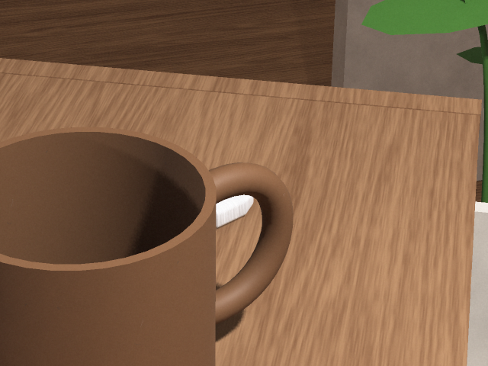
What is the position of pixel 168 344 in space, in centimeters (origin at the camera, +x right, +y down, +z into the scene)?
(-2.1, 4.4, 39.8)

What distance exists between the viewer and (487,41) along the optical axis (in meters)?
0.756

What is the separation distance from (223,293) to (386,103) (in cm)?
18.7

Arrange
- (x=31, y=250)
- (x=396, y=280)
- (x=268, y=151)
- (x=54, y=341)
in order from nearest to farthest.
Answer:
1. (x=54, y=341)
2. (x=31, y=250)
3. (x=396, y=280)
4. (x=268, y=151)

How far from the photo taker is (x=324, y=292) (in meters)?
0.499

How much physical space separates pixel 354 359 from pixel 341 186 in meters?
0.108

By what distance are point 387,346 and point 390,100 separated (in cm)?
17.2

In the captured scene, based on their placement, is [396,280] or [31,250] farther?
[396,280]

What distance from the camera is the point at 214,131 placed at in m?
0.596

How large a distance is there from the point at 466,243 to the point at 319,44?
2.846 m

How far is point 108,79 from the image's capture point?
2.079 ft

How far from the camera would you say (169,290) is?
38.9 cm

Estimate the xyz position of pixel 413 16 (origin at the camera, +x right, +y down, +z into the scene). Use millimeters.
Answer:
(84, -83, 728)

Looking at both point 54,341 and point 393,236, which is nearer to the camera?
point 54,341

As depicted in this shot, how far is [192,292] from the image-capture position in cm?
39.8

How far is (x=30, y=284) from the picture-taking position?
376 millimetres

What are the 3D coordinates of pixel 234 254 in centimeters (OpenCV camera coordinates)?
(-0.3, 2.5, 51.9)

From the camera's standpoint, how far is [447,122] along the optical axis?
0.606 m

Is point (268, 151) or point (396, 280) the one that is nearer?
point (396, 280)

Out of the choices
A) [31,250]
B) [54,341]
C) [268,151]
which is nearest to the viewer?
[54,341]

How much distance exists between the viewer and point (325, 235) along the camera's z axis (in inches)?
20.87

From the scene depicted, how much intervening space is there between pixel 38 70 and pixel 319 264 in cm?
18.9

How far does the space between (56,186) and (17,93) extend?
187 mm
